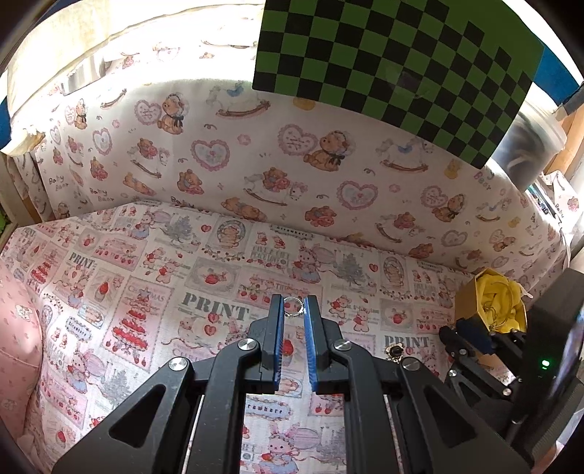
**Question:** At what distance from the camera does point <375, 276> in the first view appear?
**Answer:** 216 millimetres

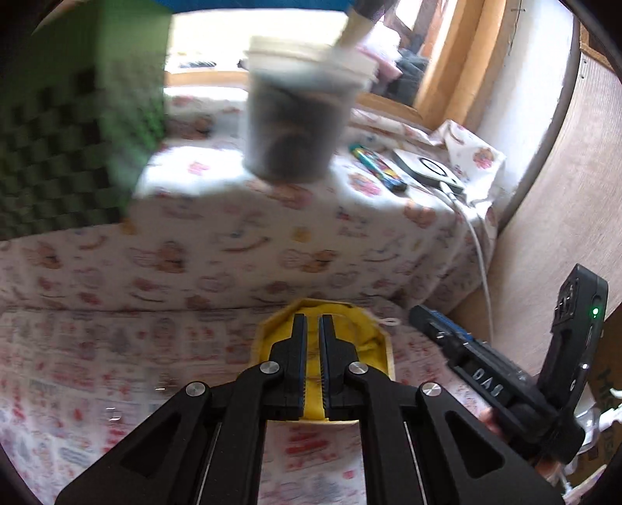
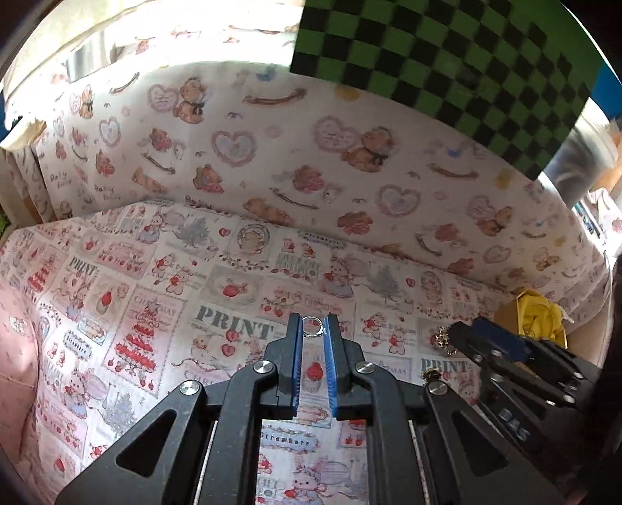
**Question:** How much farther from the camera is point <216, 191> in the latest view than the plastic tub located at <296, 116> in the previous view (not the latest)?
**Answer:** 60 millimetres

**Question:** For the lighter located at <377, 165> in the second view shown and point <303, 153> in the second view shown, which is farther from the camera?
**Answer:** the lighter located at <377, 165> in the second view shown

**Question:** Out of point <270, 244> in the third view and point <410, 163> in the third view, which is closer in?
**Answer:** point <410, 163> in the third view

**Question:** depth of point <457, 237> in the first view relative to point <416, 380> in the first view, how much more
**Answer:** 148 millimetres

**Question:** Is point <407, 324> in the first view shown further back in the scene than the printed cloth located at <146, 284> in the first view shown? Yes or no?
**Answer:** yes

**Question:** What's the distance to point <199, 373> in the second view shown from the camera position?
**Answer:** 189 millimetres

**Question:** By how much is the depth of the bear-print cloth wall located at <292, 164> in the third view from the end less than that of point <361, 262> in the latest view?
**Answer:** 38 millimetres

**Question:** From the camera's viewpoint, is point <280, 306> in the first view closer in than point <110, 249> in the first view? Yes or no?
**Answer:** yes

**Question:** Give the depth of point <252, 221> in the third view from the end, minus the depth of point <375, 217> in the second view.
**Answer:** 41 millimetres

